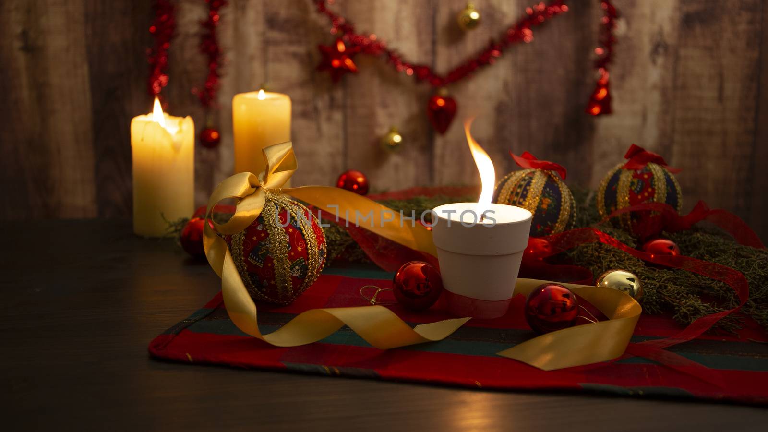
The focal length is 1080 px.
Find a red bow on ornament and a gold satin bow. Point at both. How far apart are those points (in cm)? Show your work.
Red bow on ornament: at (644, 158), depth ~ 107.6 cm
Gold satin bow: at (382, 317), depth ~ 81.6 cm
Offset across the image ~ 29.4 cm
Depth offset = 107.6 - 81.6 = 26.0 cm
Straight-line distance = sqrt(offset across the image**2 + depth offset**2) = sqrt(29.4**2 + 26.0**2) = 39.2 cm
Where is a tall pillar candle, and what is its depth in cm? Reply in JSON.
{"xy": [161, 171], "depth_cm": 113.5}
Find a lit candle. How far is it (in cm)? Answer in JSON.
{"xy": [480, 246], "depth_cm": 84.2}
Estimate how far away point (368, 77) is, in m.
1.488
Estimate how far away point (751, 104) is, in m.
1.513
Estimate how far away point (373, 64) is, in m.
1.485
